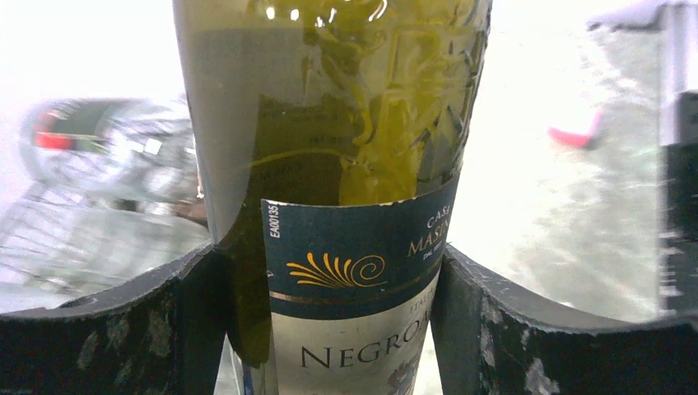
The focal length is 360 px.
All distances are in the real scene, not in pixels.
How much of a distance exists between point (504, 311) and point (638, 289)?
0.337 metres

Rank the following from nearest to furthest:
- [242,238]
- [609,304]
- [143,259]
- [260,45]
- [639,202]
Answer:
1. [260,45]
2. [242,238]
3. [143,259]
4. [609,304]
5. [639,202]

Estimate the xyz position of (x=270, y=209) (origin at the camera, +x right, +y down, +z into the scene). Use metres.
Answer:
(-0.017, 0.002, 0.076)

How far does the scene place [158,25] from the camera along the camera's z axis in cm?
57.6

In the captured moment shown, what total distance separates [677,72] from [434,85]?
1.803 feet

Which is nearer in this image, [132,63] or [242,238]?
[242,238]

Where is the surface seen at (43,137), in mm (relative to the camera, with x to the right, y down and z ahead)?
(-256, -52, 295)

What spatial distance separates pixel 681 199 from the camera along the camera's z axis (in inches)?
13.73

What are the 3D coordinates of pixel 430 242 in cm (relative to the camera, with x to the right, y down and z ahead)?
(2.1, 1.1, 9.1)

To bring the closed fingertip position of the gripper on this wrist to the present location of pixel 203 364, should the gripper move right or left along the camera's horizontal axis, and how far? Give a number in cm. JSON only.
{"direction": "left", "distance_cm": 3.6}

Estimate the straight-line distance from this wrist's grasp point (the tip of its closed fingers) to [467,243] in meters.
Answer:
0.261

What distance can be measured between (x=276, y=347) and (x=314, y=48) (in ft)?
0.250

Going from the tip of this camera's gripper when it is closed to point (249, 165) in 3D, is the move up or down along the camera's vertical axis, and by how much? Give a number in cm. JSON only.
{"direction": "up", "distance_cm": 2.5}

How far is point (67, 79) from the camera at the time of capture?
479mm

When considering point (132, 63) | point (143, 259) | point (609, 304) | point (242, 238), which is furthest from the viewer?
point (132, 63)

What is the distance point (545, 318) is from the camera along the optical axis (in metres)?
0.069

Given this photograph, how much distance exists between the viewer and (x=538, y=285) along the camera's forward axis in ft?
1.102

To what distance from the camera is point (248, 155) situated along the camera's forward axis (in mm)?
74

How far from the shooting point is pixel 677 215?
1.123 feet

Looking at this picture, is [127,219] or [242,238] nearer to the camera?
[242,238]

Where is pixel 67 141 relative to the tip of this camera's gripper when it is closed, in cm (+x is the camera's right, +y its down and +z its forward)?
(-22.3, -6.5, 13.8)

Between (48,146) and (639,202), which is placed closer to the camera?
(48,146)

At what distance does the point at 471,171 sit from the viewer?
1.380 feet

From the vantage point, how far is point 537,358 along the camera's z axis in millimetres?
62

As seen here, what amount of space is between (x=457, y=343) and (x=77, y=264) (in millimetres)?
317

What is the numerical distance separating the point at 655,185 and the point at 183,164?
461 mm

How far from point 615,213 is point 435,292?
0.346 meters
